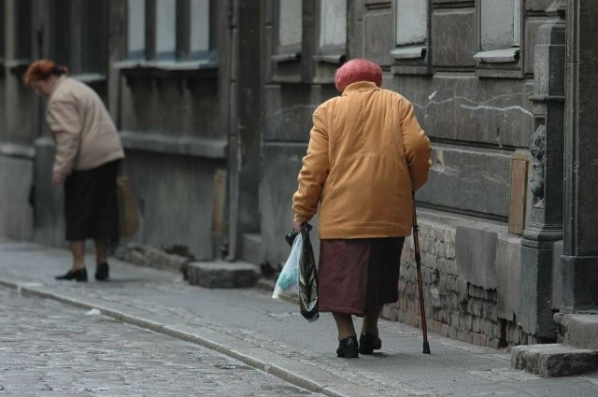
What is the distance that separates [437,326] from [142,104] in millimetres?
14190

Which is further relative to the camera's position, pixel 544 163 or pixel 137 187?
pixel 137 187

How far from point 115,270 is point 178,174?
1.11m

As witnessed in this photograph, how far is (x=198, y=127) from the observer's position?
1338 inches

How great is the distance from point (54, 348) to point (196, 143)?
11.8 meters

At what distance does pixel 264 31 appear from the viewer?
3073 centimetres

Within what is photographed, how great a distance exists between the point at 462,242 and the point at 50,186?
801 inches

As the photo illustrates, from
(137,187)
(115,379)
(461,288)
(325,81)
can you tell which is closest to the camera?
(115,379)

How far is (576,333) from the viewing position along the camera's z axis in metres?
19.0

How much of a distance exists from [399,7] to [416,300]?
7.03ft

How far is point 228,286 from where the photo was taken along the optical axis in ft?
99.7

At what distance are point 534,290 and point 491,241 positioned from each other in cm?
160

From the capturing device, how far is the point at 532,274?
19.9 metres

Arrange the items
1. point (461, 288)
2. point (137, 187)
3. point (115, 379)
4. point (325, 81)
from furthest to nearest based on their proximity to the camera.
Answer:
1. point (137, 187)
2. point (325, 81)
3. point (461, 288)
4. point (115, 379)

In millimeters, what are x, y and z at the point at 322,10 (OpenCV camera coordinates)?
(186, -1469, 28318)

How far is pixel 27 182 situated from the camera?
147ft

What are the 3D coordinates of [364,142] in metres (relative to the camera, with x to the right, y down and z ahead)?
(0.36, -0.31, 19.90)

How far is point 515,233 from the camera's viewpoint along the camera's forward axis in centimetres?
2087

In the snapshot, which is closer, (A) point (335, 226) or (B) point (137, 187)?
(A) point (335, 226)

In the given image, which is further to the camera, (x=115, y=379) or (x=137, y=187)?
(x=137, y=187)

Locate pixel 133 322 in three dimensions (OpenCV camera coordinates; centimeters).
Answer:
(-115, 86, 2503)

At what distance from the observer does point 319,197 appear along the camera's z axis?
20.1 meters

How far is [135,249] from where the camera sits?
3672 centimetres
